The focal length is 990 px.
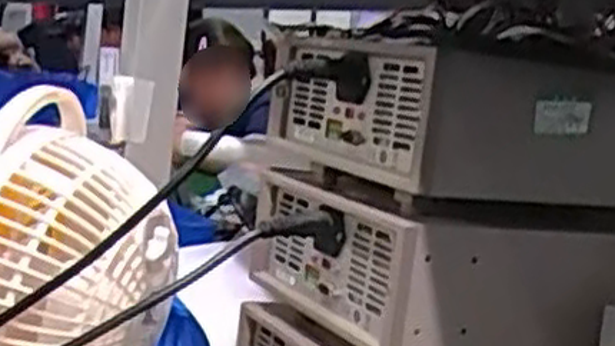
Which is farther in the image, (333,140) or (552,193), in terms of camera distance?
(333,140)

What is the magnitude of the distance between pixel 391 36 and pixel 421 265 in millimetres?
165

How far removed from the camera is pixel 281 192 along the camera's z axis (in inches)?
30.76

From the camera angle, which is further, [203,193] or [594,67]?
[203,193]

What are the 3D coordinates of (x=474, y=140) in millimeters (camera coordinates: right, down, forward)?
(102, -20, 603)

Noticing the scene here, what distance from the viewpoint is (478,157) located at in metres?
0.611

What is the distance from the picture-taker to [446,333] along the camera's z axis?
633mm

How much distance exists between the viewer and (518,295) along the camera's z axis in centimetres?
65.5

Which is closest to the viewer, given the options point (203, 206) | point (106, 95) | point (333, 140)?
point (333, 140)

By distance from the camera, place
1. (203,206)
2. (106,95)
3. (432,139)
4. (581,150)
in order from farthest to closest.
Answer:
(203,206) → (106,95) → (581,150) → (432,139)

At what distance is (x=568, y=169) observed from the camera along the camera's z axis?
25.50 inches

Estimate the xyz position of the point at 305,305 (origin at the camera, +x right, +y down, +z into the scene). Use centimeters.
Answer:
(-0.2, 9.9, 73.8)

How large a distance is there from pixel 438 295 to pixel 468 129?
109mm

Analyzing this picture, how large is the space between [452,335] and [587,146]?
153 mm

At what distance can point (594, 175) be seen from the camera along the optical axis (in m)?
0.657

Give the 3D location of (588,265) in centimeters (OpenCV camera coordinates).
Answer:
(19.4, 6.4, 67.7)

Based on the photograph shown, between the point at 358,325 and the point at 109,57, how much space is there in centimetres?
34.1

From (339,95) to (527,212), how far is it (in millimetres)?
154

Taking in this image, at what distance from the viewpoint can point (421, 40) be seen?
2.160 feet

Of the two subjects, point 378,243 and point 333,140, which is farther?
point 333,140

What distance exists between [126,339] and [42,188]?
0.383 feet

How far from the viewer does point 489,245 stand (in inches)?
24.89

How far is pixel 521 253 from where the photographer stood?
0.644 metres
